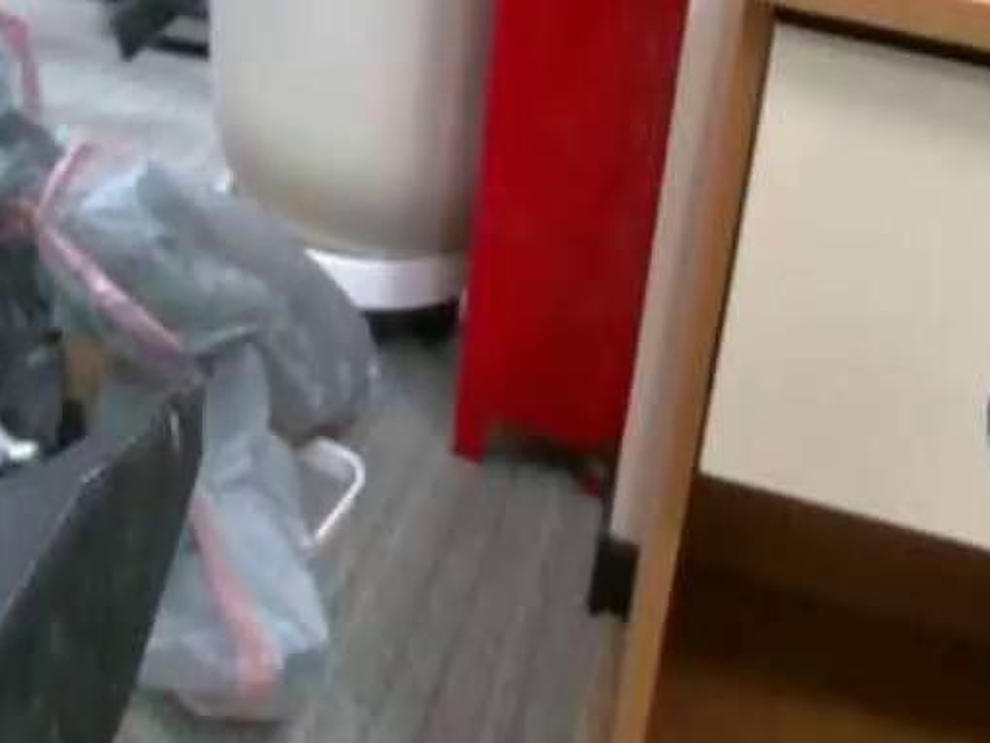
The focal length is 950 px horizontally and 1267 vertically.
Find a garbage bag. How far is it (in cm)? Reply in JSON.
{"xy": [166, 265], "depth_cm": 72.8}
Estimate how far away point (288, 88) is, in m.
0.967
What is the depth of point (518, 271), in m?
0.881
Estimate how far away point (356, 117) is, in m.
0.968
